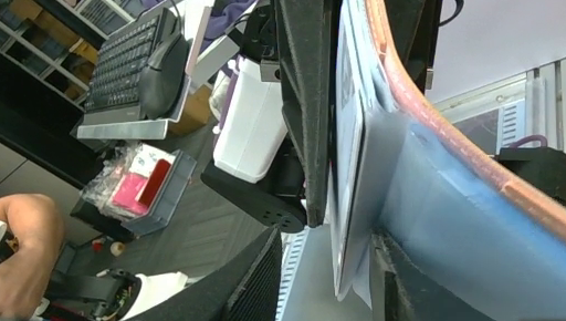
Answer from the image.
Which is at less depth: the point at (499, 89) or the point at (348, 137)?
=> The point at (348, 137).
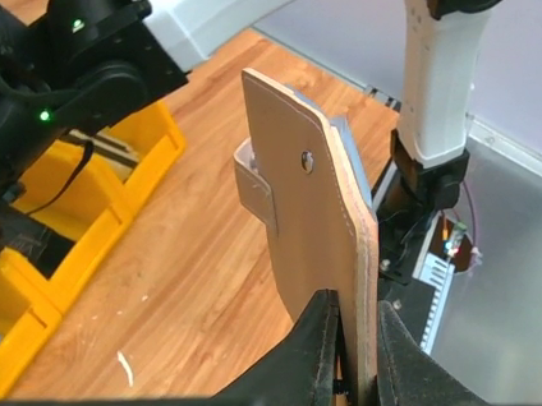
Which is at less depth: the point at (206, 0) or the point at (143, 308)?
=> The point at (206, 0).
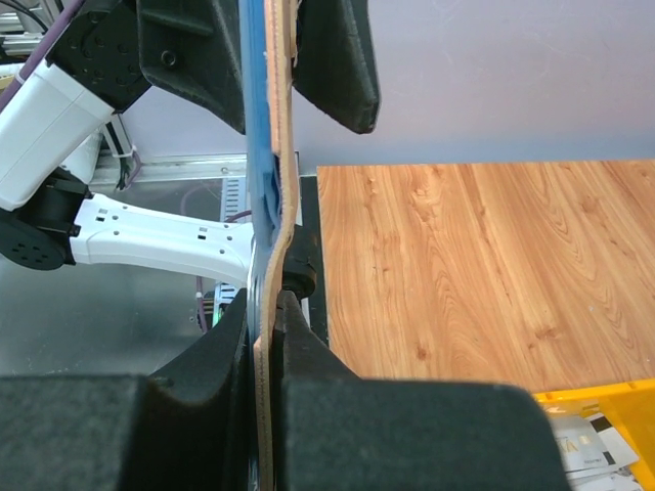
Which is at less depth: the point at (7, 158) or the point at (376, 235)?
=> The point at (7, 158).
